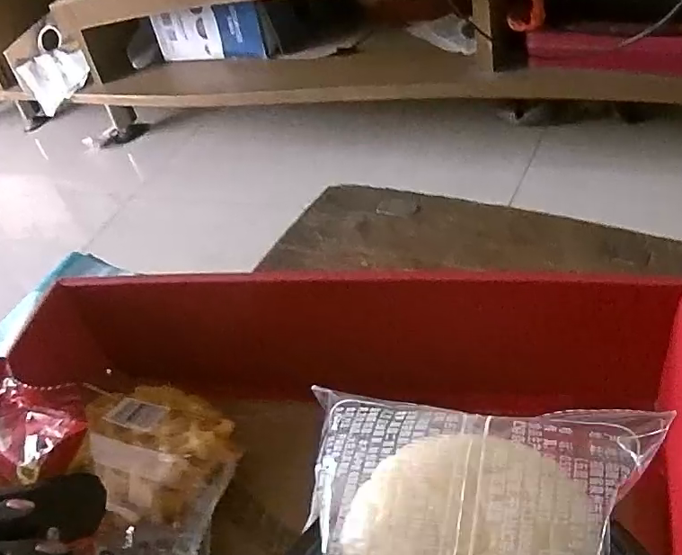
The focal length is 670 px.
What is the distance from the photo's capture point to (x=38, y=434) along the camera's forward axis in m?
0.171

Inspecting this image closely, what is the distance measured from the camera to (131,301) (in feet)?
0.950

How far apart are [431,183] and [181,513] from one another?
657 mm

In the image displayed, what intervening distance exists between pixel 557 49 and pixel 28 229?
87.3 centimetres

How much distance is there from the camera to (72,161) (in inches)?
46.91

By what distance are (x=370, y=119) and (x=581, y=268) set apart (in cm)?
68.0

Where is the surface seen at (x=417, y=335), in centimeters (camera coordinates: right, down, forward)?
(2.9, 2.2, 25.5)

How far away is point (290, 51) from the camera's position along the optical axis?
94.5 cm

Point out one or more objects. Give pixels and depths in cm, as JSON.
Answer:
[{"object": "box", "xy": [367, 327], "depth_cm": 25.9}]

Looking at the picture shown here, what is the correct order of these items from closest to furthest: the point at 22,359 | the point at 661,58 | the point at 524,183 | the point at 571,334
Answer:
the point at 571,334
the point at 22,359
the point at 661,58
the point at 524,183

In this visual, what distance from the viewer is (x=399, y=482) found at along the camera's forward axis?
0.115m

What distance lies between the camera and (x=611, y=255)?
34.6 centimetres

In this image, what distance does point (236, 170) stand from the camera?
976mm

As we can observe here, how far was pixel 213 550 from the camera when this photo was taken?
0.248 metres

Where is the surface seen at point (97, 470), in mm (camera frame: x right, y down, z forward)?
(-95, 69, 237)

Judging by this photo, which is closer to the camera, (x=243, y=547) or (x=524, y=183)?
(x=243, y=547)

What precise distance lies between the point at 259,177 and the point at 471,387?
2.394 feet
